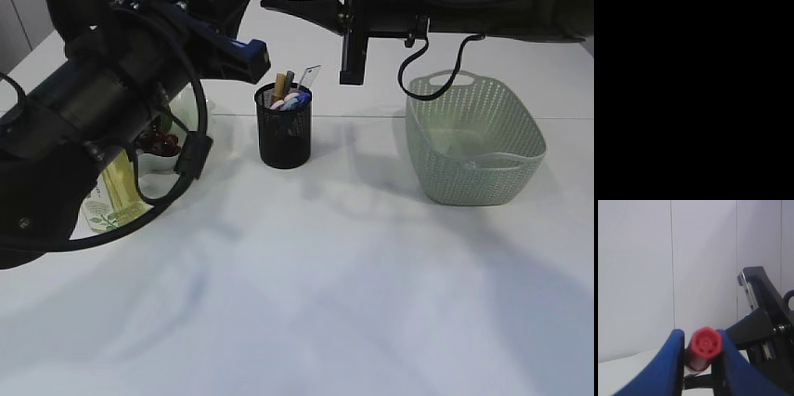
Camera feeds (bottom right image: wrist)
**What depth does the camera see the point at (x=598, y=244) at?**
89.6 centimeters.

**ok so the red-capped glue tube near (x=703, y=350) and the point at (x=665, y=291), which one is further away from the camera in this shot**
The point at (x=665, y=291).

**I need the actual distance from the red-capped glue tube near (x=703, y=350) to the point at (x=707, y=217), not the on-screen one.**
112.7 centimeters.

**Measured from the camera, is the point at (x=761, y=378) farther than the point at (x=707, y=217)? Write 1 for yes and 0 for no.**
0

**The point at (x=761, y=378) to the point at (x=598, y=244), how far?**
94.2 centimeters.

